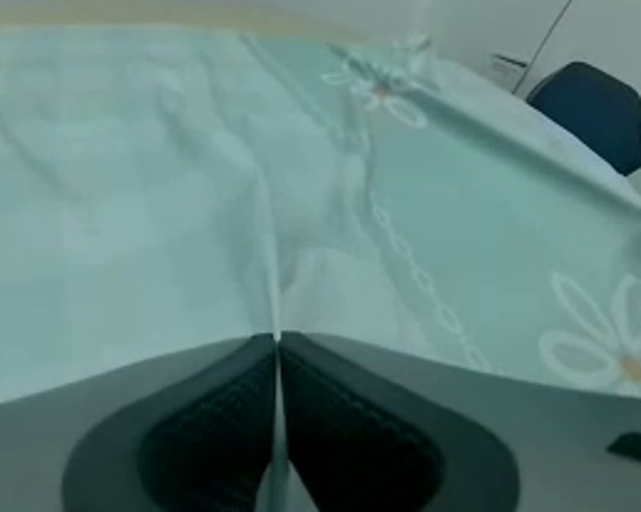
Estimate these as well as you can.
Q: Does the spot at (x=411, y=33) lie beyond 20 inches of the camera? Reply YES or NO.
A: YES
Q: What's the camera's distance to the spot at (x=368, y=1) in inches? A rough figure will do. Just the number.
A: 41
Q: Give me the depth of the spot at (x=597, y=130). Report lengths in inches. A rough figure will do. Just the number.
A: 41
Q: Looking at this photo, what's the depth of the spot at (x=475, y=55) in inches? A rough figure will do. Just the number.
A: 51
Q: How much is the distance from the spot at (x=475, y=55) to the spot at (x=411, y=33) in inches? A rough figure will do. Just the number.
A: 12
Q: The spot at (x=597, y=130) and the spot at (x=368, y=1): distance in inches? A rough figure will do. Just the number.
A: 34
